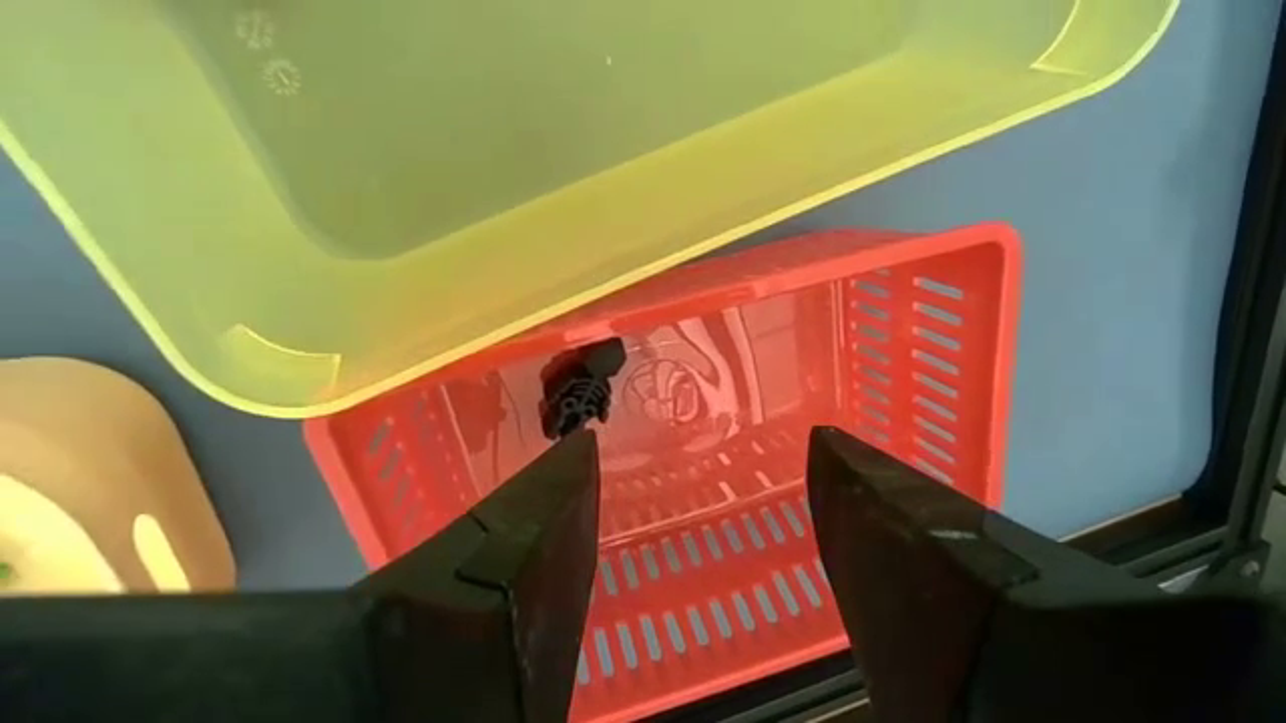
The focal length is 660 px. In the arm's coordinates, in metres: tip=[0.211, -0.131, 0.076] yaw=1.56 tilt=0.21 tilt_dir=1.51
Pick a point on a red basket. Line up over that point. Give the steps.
Red basket: pixel (840, 328)
Where the gripper would land: (618, 326)
Offset right in the picture ≈ 0.071 m
Offset up in the picture ≈ -0.007 m
Picture right, in the arm's axes = (cos(yaw), sin(yaw)) = (cos(1.56), sin(1.56)) = (0.011, 1.000)
Picture up, in the arm's axes = (-sin(yaw), cos(yaw)) = (-1.000, 0.011)
Move = offset right × picture right + offset up × picture up = 0.071 × (0.011, 1.000) + (-0.007) × (-1.000, 0.011) = (0.008, 0.071) m
Target = tip + move = (0.211, -0.131) + (0.008, 0.071) = (0.219, -0.060) m
Distance to move = √(0.008² + 0.071²) = 0.071 m
Already lined up (within 0.02 m)? 0.071 ≥ 0.02, so no
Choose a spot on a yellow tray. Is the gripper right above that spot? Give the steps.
Yellow tray: pixel (354, 181)
Where the gripper would land: (618, 326)
Offset right in the picture ≈ -0.063 m
Offset up in the picture ≈ 0.039 m
Picture right, in the arm's axes = (cos(yaw), sin(yaw)) = (cos(1.56), sin(1.56)) = (0.011, 1.000)
Picture up, in the arm's axes = (-sin(yaw), cos(yaw)) = (-1.000, 0.011)
Move = offset right × picture right + offset up × picture up = -0.063 × (0.011, 1.000) + 0.039 × (-1.000, 0.011) = (-0.040, -0.063) m
Target = tip + move = (0.211, -0.131) + (-0.040, -0.063) = (0.171, -0.194) m
Distance to move = √((-0.040)² + (-0.063)²) = 0.075 m
Lined up (within 0.02 m)? 0.075 ≥ 0.02, so no
